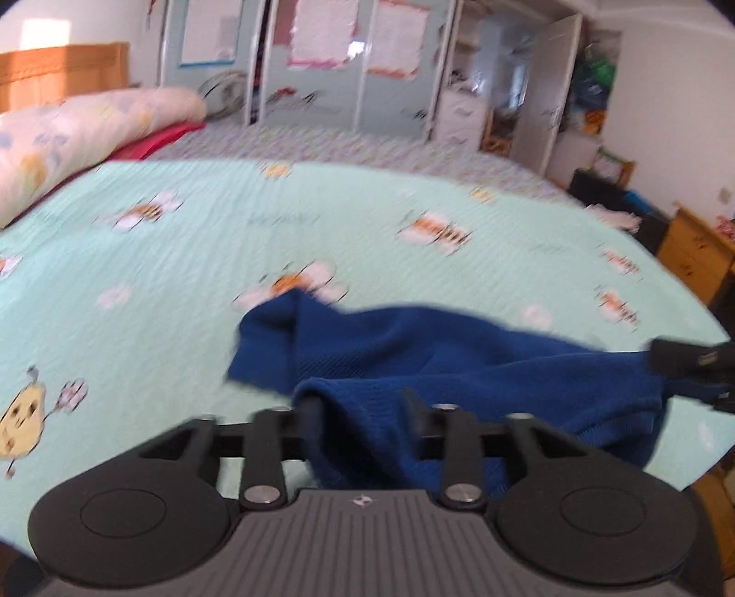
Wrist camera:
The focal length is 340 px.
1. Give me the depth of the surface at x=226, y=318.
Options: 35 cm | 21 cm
35 cm
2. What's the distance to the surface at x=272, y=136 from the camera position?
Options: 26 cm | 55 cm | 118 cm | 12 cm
118 cm
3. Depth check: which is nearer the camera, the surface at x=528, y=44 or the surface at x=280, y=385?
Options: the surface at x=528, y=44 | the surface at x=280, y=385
the surface at x=280, y=385
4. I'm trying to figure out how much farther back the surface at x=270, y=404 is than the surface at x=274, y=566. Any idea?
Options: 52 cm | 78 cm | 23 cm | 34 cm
23 cm
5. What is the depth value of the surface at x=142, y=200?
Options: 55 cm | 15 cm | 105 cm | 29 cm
55 cm
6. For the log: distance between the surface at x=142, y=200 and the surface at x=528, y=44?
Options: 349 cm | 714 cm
349 cm
